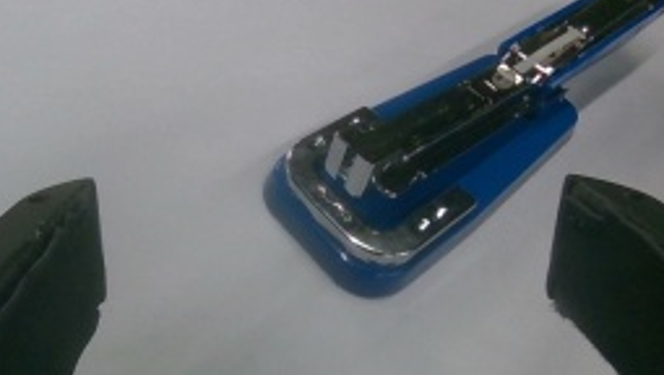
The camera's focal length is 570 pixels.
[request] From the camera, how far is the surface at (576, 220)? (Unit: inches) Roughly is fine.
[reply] 4 in
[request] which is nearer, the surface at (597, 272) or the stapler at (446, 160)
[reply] the surface at (597, 272)
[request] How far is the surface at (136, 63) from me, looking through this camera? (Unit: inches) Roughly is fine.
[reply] 9 in
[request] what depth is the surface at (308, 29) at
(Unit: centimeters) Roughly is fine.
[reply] 26 cm
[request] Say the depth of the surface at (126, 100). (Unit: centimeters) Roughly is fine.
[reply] 21 cm
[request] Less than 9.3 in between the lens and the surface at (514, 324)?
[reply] yes
